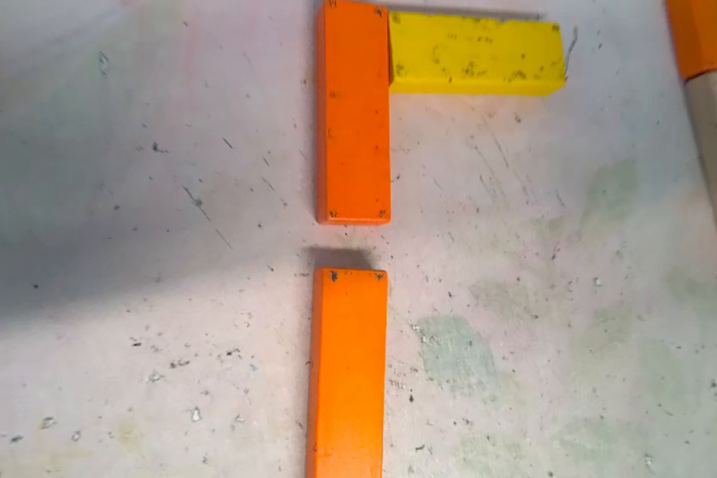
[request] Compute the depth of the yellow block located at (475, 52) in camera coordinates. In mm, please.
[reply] 222
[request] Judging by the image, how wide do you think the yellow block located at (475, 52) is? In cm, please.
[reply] 3.2
